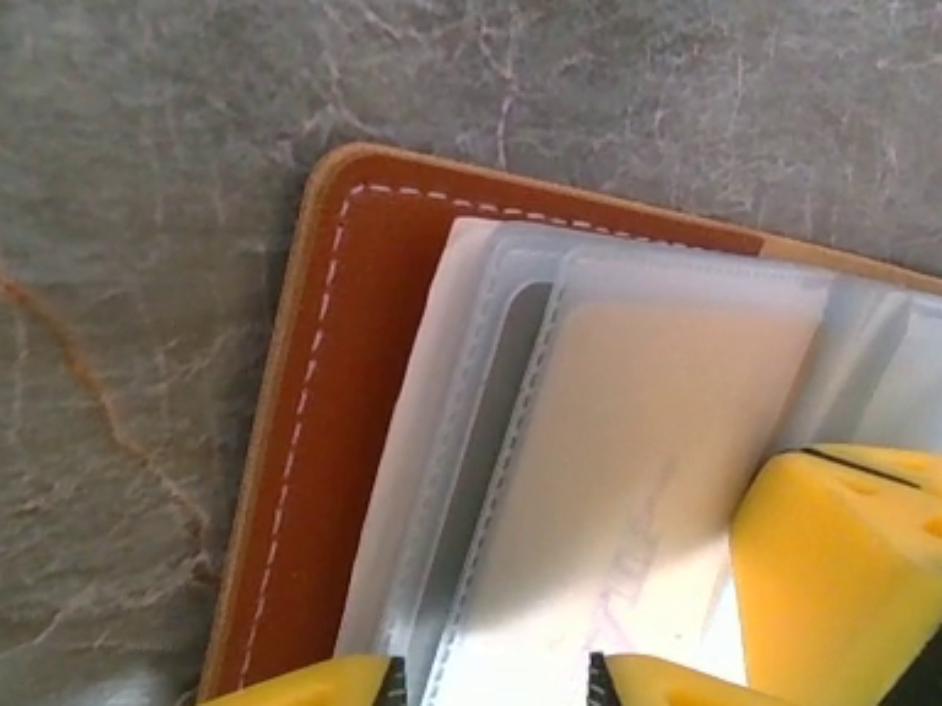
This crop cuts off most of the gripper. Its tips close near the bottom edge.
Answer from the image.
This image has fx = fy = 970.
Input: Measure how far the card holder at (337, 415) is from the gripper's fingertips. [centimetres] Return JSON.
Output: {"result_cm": 3.1}
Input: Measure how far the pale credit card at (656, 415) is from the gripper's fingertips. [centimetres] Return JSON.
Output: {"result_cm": 3.9}
